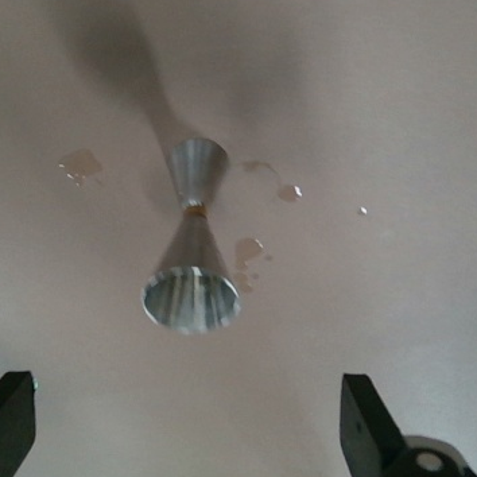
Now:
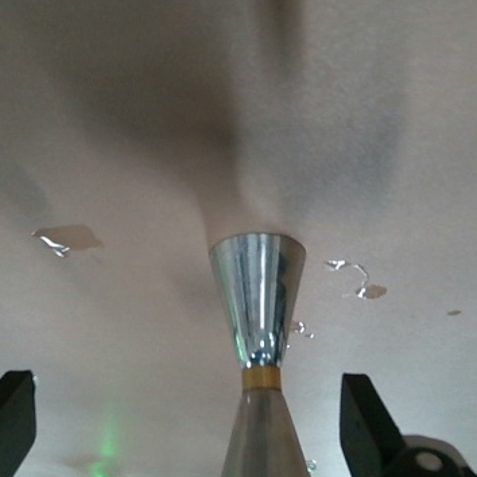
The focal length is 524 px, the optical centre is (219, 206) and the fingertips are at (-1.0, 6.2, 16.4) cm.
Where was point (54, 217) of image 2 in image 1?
[65, 145]
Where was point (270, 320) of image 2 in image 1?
[200, 183]
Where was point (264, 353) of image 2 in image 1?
[195, 201]
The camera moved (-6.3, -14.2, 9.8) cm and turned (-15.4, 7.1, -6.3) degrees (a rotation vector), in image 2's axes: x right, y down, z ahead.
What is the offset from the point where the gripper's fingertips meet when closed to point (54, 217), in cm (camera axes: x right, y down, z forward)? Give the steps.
In image 1: (65, 145)
Lens distortion: small
With the camera's turn undone = (65, 145) rotated by (15.4, -7.1, 6.3) degrees = (-7, -36)
Disparity in y = -36 − 217 = -253 px
Pixels from centre = -36 − 206 = -242 px
Depth = (focal length × move down − pixels from centre × move ahead) / disparity = (524 × (-14.2) − (-242) × 9.8) / (-253) = (-7440.8 − (-2371.6)) / (-253) = -5069.2 / (-253) = 20.0 cm
Right of the camera = (x − centre x) × depth / focal length = (54 − 219) × 20.0 / 524 = -6.3 cm
Down from the camera = (y − centre y) × depth / focal length = (217 − 206) × 20.0 / 524 = 0.4 cm
From the fingertips = (right, down, depth) − fingertips = (-6.3, 0.4, 20.0) − (-1.0, 6.2, 16.4) = (-5.3, -5.8, 3.6) cm
Is that point where the fingertips would close? no
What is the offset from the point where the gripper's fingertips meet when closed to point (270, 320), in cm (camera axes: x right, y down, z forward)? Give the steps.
In image 1: (200, 183)
Lens distortion: small
With the camera's turn undone = (200, 183) rotated by (15.4, -7.1, 6.3) degrees = (142, 30)
Disparity in y = 30 − 320 = -290 px
Pixels from centre = 30 − 206 = -176 px
Depth = (focal length × move down − pixels from centre × move ahead) / disparity = (524 × (-14.2) − (-176) × 9.8) / (-290) = (-7440.8 − (-1724.8)) / (-290) = -5716 / (-290) = 19.7 cm
Right of the camera = (x − centre x) × depth / focal length = (270 − 219) × 19.7 / 524 = 1.9 cm
Down from the camera = (y − centre y) × depth / focal length = (320 − 206) × 19.7 / 524 = 4.3 cm
From the fingertips = (right, down, depth) − fingertips = (1.9, 4.3, 19.7) − (-1.0, 6.2, 16.4) = (2.9, -1.9, 3.3) cm
Is that point where the fingertips would close? no
